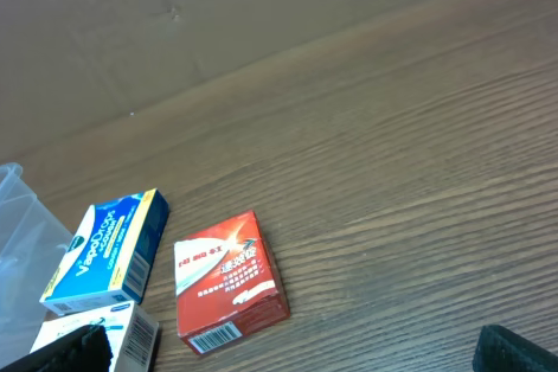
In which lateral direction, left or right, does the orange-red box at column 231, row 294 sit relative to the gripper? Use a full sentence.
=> Relative to the end effector, the orange-red box at column 231, row 294 falls on the left.
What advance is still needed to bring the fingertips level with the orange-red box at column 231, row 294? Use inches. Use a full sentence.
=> Measured along the approach axis, the fingertips are short of the orange-red box at column 231, row 294 by 5.2 in.
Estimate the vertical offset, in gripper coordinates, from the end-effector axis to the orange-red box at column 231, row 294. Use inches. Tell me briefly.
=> Move 3.4 in down.
